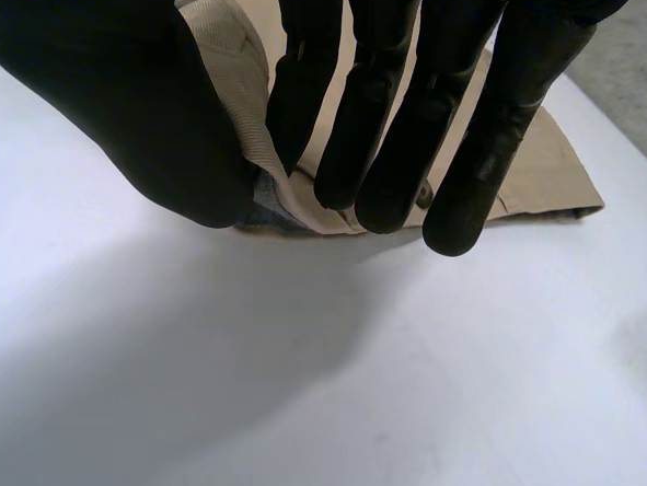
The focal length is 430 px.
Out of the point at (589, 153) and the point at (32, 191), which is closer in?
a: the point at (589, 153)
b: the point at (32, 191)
b
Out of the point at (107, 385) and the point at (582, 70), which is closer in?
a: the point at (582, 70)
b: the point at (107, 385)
b
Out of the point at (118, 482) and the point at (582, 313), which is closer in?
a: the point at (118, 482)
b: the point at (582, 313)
a
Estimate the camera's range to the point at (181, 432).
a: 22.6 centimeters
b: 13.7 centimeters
b
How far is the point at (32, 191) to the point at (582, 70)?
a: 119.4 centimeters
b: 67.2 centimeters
b
